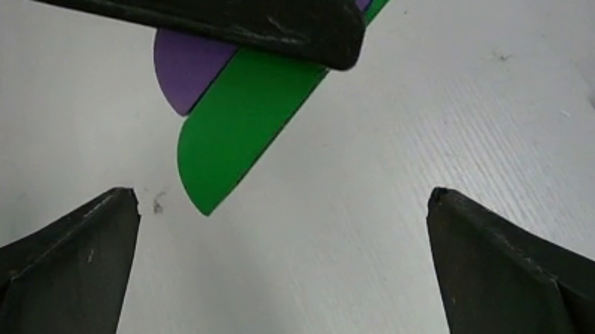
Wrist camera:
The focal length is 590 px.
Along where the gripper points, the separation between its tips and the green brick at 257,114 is 0.012 m.
